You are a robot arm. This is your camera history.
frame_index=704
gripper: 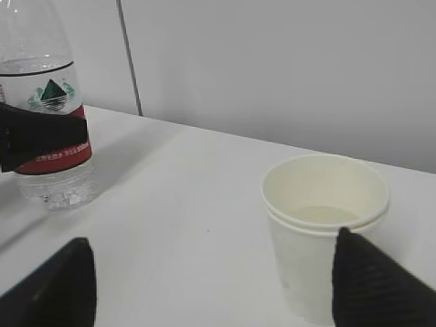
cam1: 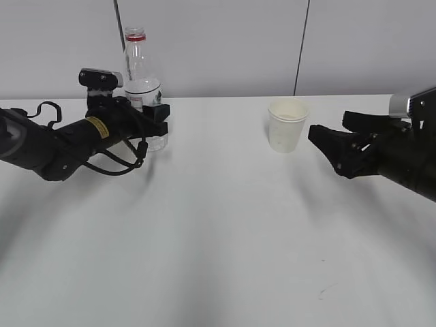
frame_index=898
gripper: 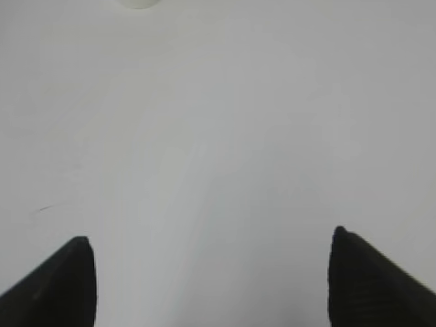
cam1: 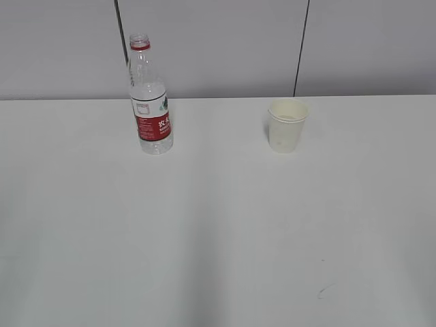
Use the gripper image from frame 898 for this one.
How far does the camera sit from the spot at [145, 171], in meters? The depth is 0.390 m.
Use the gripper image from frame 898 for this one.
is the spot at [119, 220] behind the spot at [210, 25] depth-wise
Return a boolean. false
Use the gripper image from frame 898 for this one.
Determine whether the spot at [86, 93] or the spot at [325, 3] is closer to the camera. The spot at [86, 93] is closer to the camera.
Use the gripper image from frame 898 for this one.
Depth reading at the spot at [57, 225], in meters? 0.354 m, roughly.
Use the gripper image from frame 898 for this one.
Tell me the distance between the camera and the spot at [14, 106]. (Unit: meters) It's 0.428 m away.
